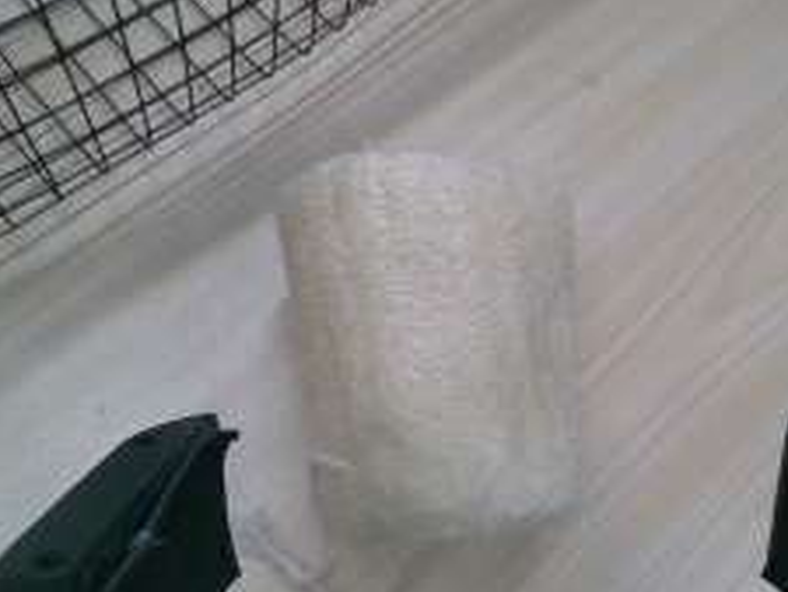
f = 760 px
From the image, the width of the cream loofah roll is estimated at 5.6 centimeters.
By my estimate, the cream loofah roll is 14.3 centimeters from the camera.
